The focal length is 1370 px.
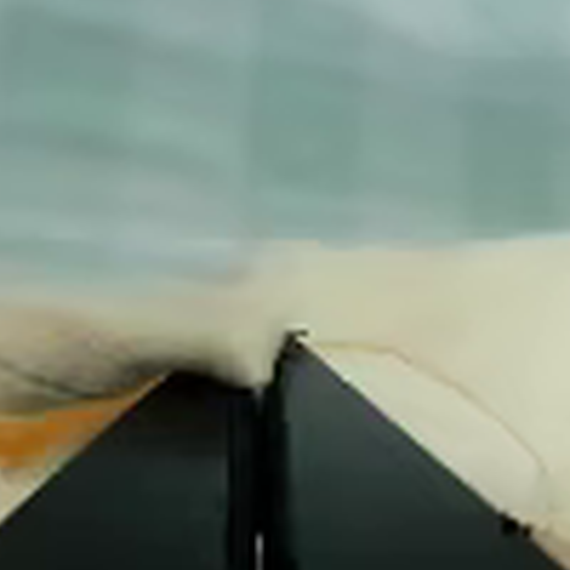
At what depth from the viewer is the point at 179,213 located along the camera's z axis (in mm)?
392

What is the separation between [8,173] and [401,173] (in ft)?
0.420

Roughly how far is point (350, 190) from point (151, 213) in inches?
2.66

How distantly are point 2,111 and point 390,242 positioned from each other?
12.9 cm

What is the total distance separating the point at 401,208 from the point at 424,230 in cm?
1.1

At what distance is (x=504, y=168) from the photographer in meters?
0.451

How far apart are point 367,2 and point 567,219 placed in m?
0.103

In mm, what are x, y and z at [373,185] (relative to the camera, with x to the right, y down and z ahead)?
(27, -31, 425)

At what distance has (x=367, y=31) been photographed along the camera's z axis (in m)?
0.425

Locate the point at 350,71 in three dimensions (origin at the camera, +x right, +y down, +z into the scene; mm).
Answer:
(20, -66, 422)

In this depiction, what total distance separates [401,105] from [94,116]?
104 mm

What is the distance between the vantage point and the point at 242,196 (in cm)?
40.2

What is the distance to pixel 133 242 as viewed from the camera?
38.4 cm

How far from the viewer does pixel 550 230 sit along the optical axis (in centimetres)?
46.1

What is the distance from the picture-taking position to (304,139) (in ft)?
1.356

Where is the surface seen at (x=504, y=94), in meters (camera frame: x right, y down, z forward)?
(0.073, -0.063, 0.452)

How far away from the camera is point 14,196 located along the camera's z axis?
0.368 m

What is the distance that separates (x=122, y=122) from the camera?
384mm
